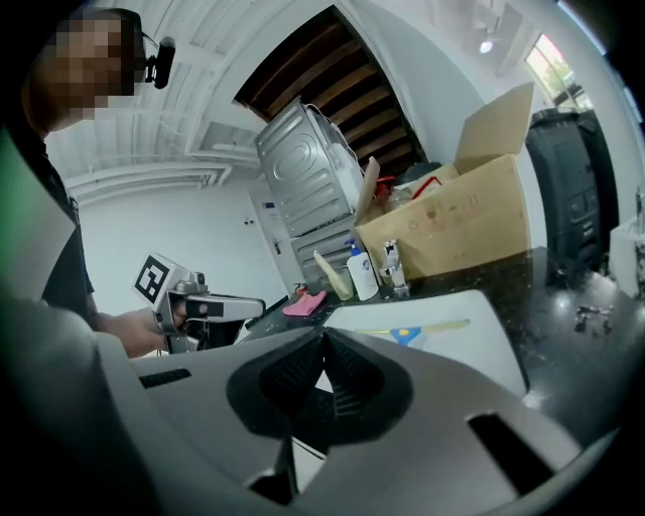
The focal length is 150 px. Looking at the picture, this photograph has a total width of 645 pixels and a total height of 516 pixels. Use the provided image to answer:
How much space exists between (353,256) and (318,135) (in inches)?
28.68

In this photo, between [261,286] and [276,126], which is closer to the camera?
[276,126]

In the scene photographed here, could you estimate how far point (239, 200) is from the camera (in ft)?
7.557

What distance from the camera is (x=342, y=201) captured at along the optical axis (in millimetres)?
772

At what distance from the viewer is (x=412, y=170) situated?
3.338ft

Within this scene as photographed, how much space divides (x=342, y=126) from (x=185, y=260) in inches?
96.44

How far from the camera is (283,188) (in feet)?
3.019

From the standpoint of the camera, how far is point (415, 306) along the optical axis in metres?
0.367

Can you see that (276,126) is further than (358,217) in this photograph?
Yes

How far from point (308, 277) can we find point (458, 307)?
86.2cm

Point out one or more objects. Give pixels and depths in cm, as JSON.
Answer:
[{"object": "squeegee", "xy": [409, 334], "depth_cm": 34.5}]

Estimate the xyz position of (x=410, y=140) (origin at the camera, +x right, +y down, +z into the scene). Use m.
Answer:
(1.100, -1.438, 1.498)

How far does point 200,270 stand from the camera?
1616mm

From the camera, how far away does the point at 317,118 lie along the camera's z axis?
0.772m

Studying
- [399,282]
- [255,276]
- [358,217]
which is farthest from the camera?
[255,276]

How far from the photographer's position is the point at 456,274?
1.205 ft

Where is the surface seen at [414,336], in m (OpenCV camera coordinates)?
(0.233, 0.209, 0.328)

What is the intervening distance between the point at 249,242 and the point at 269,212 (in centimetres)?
79.3
